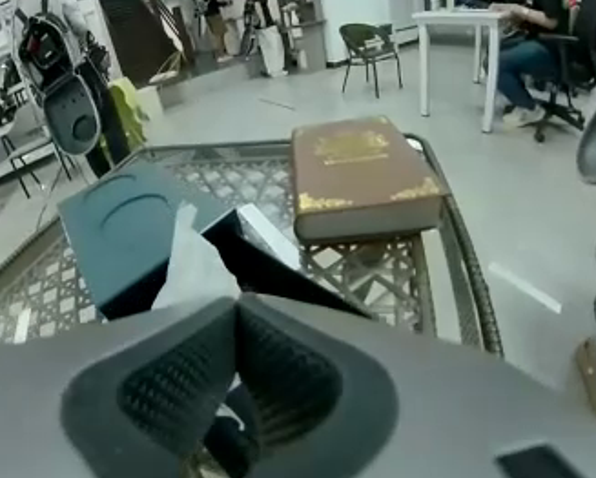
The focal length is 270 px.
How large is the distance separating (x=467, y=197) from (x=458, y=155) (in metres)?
0.402

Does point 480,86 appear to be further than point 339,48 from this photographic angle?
No

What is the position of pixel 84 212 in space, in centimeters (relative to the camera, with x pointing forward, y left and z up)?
(27.3, 25.5, 1.9)

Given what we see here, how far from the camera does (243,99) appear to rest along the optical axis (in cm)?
299.0

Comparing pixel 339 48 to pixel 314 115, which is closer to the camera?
pixel 314 115

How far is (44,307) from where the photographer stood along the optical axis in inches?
10.60

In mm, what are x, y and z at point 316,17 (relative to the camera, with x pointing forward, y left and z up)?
(3049, -398, 2973)

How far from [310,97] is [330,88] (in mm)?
329

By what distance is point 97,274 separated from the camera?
0.202 m

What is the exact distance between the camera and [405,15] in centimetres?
373.7

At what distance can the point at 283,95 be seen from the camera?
283.0 cm

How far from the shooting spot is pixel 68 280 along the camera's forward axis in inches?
11.87

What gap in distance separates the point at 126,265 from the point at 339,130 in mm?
335

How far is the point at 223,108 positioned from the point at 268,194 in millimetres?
2933

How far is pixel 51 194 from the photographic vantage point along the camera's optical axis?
1.787m

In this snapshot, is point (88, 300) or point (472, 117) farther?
point (472, 117)

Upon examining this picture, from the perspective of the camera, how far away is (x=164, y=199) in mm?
278
